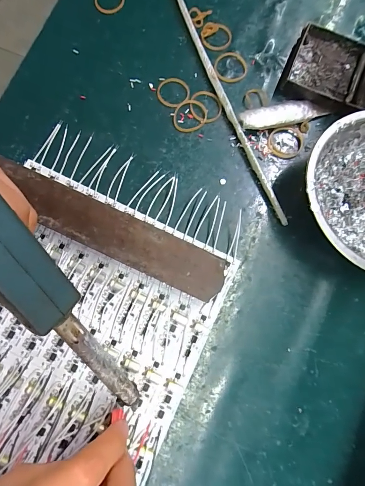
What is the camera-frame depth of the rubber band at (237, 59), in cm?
27.7
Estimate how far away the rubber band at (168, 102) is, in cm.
27.2
